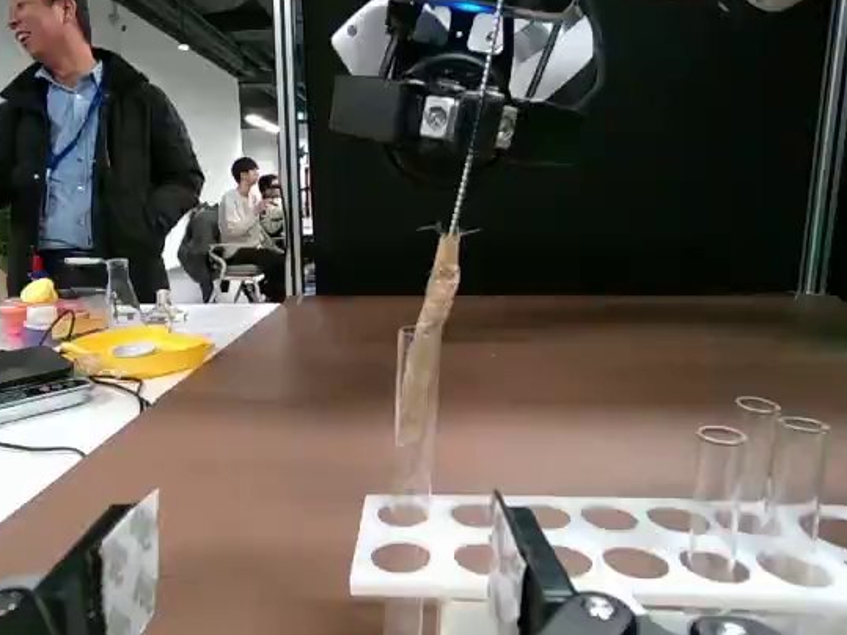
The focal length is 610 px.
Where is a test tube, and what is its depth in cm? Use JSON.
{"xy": [711, 558], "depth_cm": 22.9}
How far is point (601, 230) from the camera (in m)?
1.36
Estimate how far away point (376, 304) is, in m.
1.34
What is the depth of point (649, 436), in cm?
58.6
